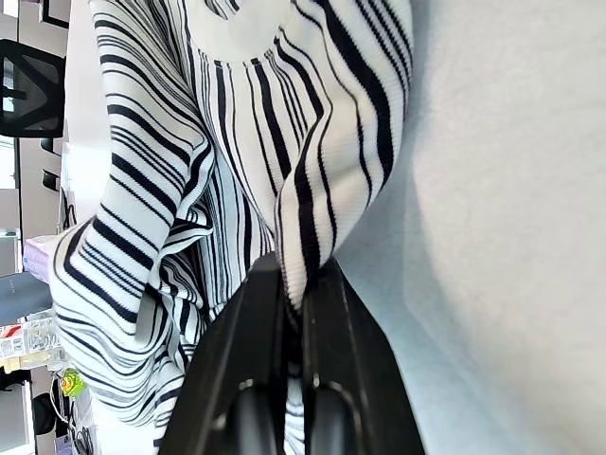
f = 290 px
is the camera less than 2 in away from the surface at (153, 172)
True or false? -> False
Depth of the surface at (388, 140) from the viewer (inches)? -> 2.9 in
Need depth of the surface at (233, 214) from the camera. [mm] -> 129 mm
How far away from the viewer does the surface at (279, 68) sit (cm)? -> 10.1 cm
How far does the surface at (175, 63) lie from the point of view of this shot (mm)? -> 146 mm
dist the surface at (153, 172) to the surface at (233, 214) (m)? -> 0.039 m
